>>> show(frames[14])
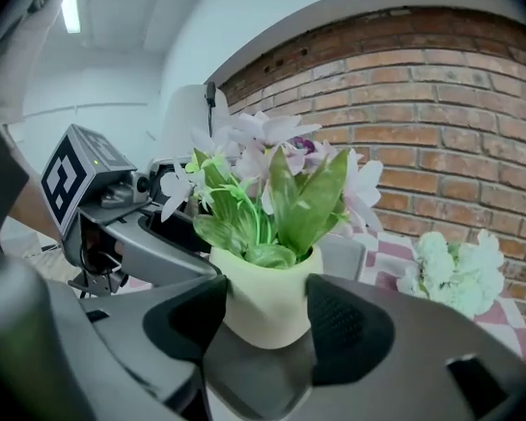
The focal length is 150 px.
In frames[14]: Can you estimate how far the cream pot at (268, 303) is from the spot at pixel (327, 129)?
approx. 0.473 m

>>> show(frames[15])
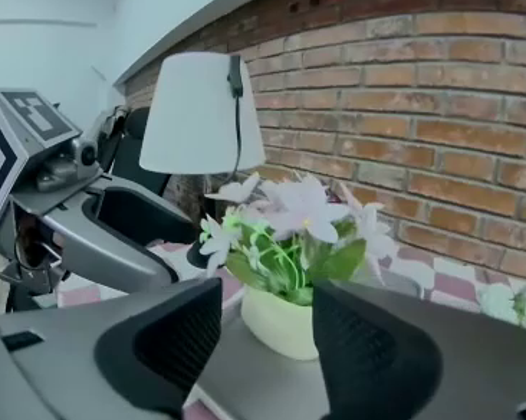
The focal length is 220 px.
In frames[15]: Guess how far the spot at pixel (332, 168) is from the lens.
approx. 0.533 m

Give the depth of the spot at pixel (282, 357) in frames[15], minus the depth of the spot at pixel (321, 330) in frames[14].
0.168 m

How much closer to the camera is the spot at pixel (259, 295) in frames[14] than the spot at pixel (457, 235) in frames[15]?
0.281 m

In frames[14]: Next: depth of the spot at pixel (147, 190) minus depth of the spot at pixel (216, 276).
approx. 0.058 m

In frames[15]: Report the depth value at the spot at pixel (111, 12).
approx. 1.420 m

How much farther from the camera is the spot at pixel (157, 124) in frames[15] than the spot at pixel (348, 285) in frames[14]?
0.209 m

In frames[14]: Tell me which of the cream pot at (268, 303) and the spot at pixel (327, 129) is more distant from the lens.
the spot at pixel (327, 129)

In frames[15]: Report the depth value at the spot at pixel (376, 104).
approx. 0.409 m

